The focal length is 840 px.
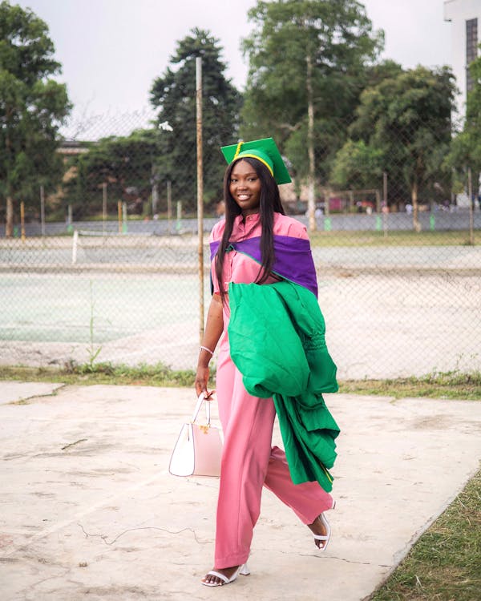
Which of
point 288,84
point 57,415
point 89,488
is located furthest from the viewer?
point 288,84

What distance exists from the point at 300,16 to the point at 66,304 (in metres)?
35.0

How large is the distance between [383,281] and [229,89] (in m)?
33.5

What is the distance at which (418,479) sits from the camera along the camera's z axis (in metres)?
4.53

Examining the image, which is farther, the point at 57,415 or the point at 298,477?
the point at 57,415

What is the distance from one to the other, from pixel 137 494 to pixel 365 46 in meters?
45.9

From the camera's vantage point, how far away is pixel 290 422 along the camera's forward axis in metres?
3.21

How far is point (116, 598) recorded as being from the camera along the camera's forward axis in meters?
3.08

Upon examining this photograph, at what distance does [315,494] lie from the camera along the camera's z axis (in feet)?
11.1

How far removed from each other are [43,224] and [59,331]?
5.77 ft

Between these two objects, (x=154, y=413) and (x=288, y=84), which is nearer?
(x=154, y=413)

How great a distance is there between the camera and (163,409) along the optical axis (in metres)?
6.41

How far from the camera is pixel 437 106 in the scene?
9812mm

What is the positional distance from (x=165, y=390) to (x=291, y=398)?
4.07m

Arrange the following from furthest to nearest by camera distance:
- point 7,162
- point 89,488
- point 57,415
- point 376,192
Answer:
point 376,192
point 7,162
point 57,415
point 89,488

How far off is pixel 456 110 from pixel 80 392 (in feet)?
18.1

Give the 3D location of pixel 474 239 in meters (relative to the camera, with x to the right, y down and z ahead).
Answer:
(2.99, -0.78, 10.75)

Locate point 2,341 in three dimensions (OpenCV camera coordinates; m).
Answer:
(-3.00, 0.52, 10.64)

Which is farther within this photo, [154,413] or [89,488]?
[154,413]

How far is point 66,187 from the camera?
9539mm

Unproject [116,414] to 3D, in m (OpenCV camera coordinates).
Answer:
(-0.92, 0.85, 6.24)

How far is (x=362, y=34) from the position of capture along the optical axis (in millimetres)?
47438

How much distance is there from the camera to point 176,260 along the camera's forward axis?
23.5 meters
